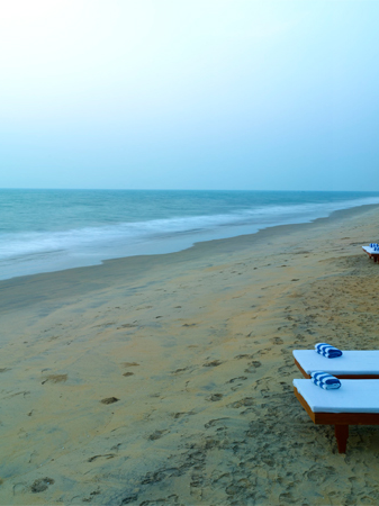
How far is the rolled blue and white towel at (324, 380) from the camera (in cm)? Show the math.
Endpoints: (310, 376), (341, 386)
Real span ≈ 26.6 cm
Span in the image = √((341 - 310)² + (386 - 376)²) = 33 px
Focal length ≈ 440 px
Distance from the camera = focal length · real span / span in the image = 440 · 26.6 / 33 = 354.7 cm
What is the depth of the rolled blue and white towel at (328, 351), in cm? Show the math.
Endpoints: (314, 346), (342, 355)
Real span ≈ 29.4 cm
Span in the image = √((342 - 314)² + (355 - 346)²) = 29 px
Distance from the camera = focal length · real span / span in the image = 440 · 29.4 / 29 = 446.1 cm
